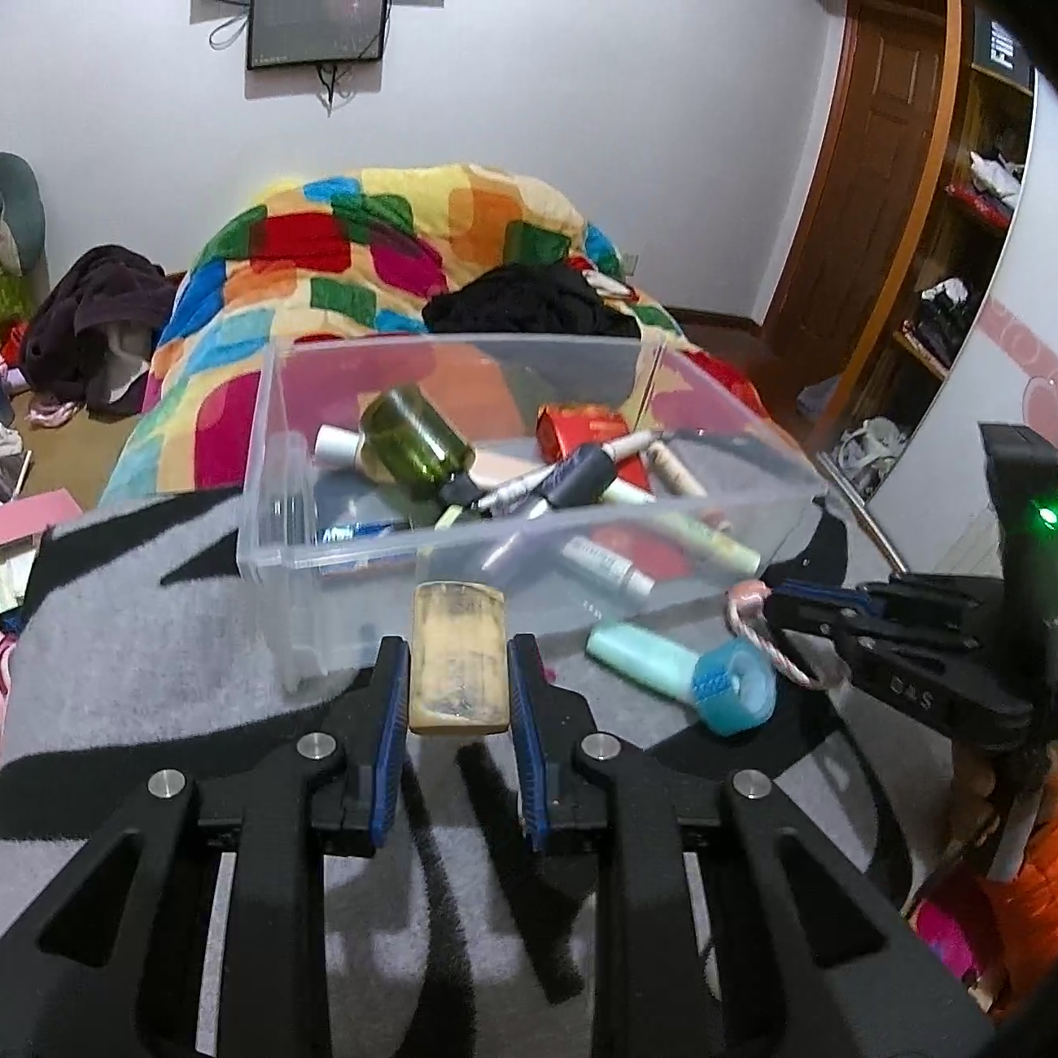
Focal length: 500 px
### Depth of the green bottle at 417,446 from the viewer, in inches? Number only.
9.6

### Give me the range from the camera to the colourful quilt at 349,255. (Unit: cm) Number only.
67.2

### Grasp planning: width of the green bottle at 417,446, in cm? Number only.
3.9

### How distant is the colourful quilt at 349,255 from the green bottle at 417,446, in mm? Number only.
586

